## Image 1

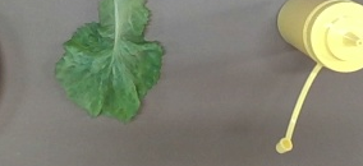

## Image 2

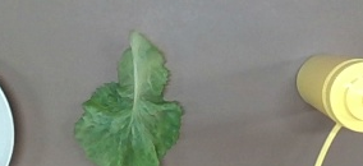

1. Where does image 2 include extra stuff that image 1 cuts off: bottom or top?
top
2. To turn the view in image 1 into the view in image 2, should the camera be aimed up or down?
up
